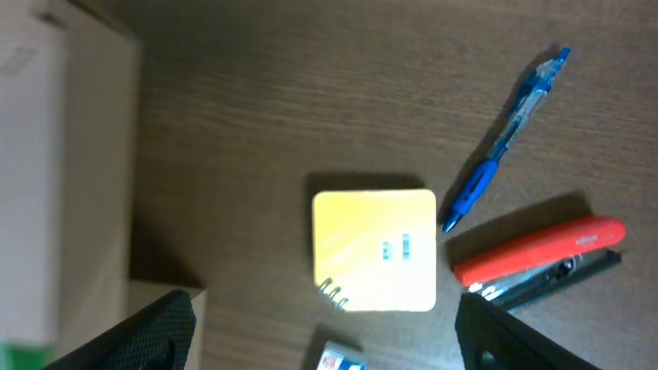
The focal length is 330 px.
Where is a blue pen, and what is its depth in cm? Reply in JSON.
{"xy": [536, 88], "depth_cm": 21.9}
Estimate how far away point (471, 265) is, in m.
0.219
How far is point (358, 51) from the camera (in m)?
0.235
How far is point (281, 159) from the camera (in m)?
0.239
